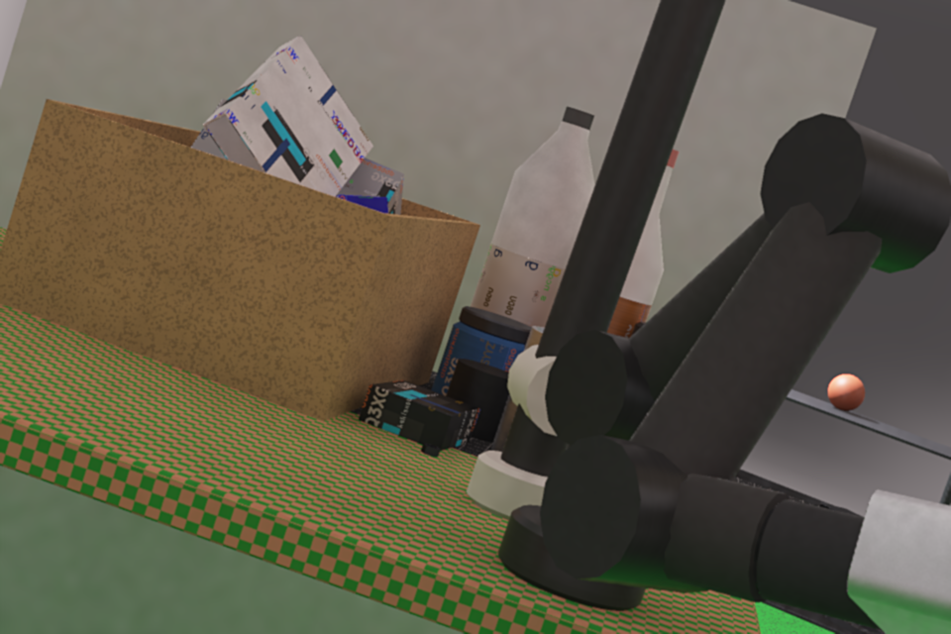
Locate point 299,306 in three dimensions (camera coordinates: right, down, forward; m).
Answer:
(-0.138, -0.008, 1.298)

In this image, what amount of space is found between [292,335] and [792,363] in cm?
53.7

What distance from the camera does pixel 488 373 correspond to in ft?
4.733

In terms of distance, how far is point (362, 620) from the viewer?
2079 millimetres

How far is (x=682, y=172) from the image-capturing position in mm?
1998

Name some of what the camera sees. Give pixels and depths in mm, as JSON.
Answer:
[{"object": "box", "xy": [418, 414], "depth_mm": 1337}]

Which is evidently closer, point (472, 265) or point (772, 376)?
point (772, 376)

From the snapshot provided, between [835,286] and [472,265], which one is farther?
[472,265]

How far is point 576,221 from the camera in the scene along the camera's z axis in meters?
1.651

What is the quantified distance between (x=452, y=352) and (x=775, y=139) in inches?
24.20

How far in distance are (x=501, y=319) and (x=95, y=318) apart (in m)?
0.417

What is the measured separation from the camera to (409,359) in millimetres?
1552

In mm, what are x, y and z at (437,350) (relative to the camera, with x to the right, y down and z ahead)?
(-39, 34, 1678)

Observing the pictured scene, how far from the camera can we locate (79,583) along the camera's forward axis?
212.2 cm

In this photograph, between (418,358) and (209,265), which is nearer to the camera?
(209,265)

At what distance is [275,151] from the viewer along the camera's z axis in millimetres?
1432

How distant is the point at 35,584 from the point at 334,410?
96.6cm

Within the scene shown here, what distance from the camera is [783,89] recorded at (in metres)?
1.978
